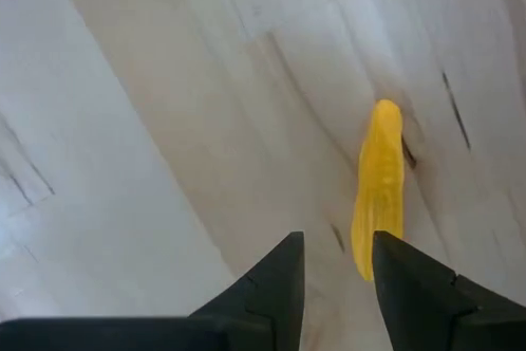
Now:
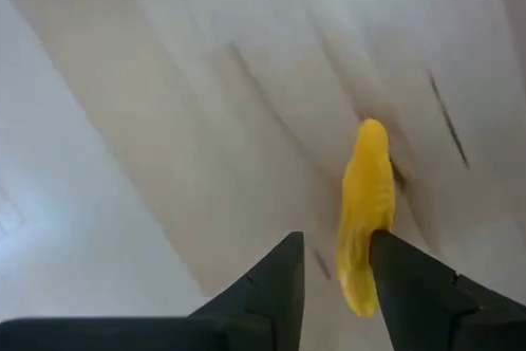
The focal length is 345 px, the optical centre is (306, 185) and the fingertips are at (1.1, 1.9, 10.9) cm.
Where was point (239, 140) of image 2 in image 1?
[269, 121]
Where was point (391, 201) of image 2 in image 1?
[400, 182]
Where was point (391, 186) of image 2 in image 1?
[400, 167]
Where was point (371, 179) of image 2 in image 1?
[383, 159]
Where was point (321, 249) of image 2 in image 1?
[338, 224]
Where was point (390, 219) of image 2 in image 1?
[399, 198]
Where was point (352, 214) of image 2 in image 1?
[366, 193]
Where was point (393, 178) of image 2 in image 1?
[404, 158]
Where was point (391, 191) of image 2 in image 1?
[400, 172]
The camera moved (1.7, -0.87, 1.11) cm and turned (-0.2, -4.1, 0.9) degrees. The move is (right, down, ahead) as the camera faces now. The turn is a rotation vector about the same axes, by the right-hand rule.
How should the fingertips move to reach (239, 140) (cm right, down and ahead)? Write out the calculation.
In image 1: (269, 121)
Lens distortion: small
Corrected for the turn = (269, 121) rotated by (0.2, 4.1, -0.9) degrees = (293, 120)
Disparity in x = 293 - 239 = 54 px
Pixels from centre = 293 - 306 = -13 px
Depth = (focal length * move right - pixels from centre * move ahead) / disparity = (345 * 1.7 - (-13) * 1.11) / 54 = (586.5 - (-14.43)) / 54 = 600.93 / 54 = 11.1 cm
Right of the camera = (x - centre x) * depth / focal length = (239 - 306) * 11.1 / 345 = -2.2 cm
Down from the camera = (y - centre y) * depth / focal length = (140 - 185) * 11.1 / 345 = -1.4 cm
From the fingertips = (right, down, depth) - fingertips = (-2.2, -1.4, 11.1) - (1.1, 1.9, 10.9) = (-3.3, -3.3, 0.2) cm
Would closing now pinch that exact spot? no
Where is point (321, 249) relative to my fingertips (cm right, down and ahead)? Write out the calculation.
In image 1: (338, 224)
Lens distortion: small
Corrected for the turn = (338, 224) rotated by (0.2, 4.1, -0.9) degrees = (364, 222)
Disparity in x = 364 - 321 = 43 px
Pixels from centre = 364 - 306 = 58 px
Depth = (focal length * move right - pixels from centre * move ahead) / disparity = (345 * 1.7 - 58 * 1.11) / 43 = (586.5 - 64.38) / 43 = 522.12 / 43 = 12.1 cm
Right of the camera = (x - centre x) * depth / focal length = (321 - 306) * 12.1 / 345 = 0.5 cm
Down from the camera = (y - centre y) * depth / focal length = (249 - 185) * 12.1 / 345 = 2.2 cm
From the fingertips = (right, down, depth) - fingertips = (0.5, 2.2, 12.1) - (1.1, 1.9, 10.9) = (-0.6, 0.3, 1.2) cm
Would closing now pinch that exact spot? maybe
